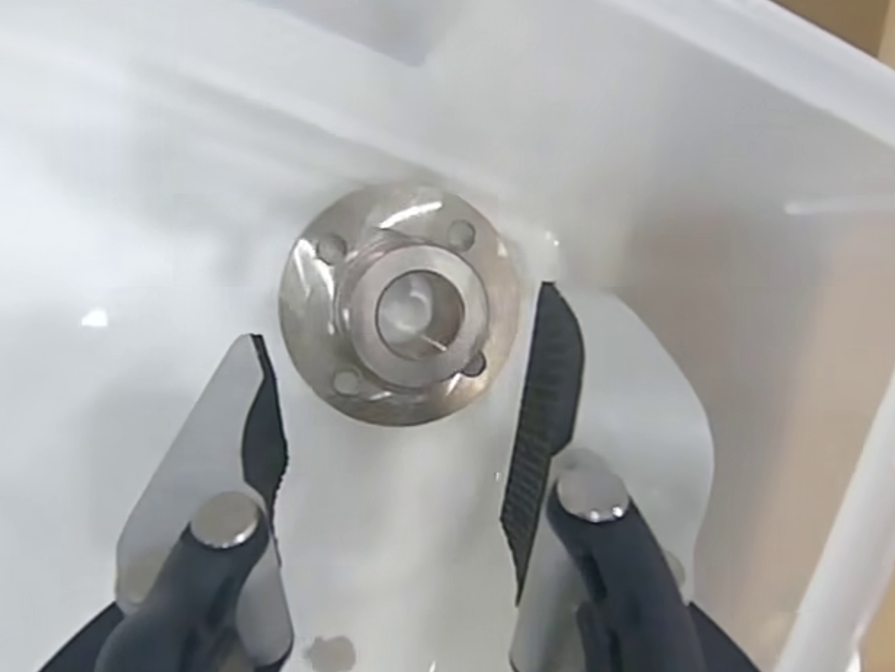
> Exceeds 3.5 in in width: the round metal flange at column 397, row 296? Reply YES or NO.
NO
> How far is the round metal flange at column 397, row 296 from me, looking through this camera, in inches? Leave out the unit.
6.1
